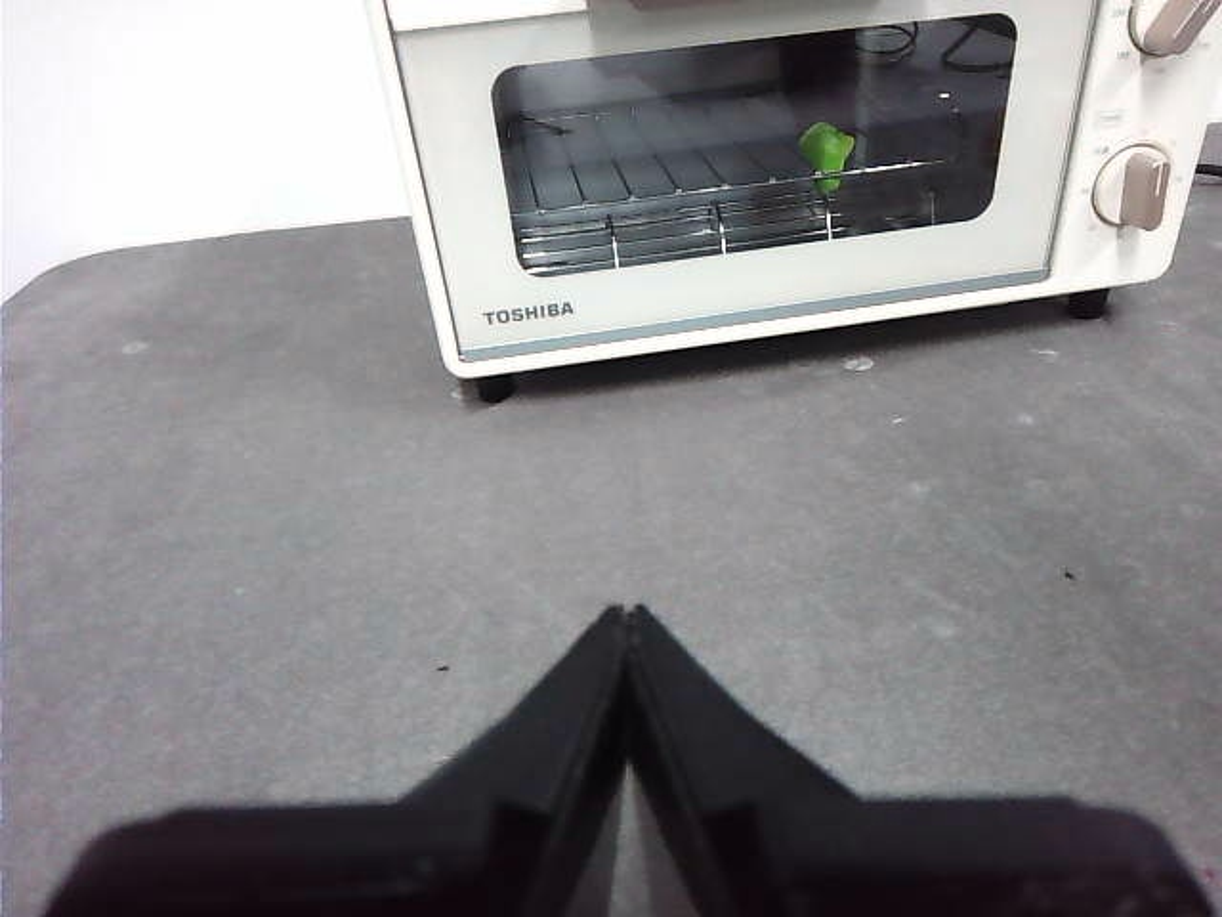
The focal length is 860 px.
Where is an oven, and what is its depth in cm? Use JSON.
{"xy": [875, 214], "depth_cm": 41.0}
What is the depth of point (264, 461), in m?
0.418
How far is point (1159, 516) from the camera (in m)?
0.327
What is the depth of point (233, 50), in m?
0.655
